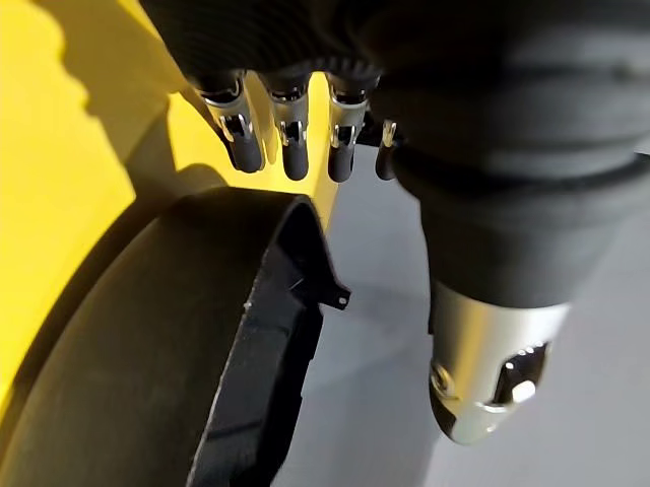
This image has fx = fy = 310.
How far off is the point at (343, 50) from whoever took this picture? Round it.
0.06 metres
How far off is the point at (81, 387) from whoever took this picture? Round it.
0.07 metres
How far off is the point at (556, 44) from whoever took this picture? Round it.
0.04 metres
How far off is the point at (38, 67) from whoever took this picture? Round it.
0.07 metres
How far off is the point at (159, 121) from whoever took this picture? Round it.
0.10 metres
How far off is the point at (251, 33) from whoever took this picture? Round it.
0.06 metres
